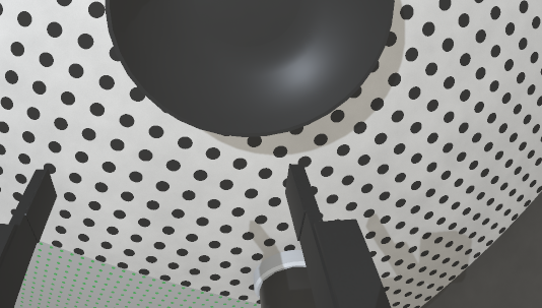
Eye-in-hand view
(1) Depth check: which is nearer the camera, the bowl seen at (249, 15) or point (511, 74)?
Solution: bowl seen at (249, 15)
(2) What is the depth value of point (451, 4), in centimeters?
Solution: 28.1
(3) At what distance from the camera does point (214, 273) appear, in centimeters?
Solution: 42.7
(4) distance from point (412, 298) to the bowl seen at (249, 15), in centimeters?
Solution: 48.9
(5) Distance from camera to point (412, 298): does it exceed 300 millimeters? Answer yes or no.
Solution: yes
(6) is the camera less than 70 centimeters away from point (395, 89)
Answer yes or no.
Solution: yes
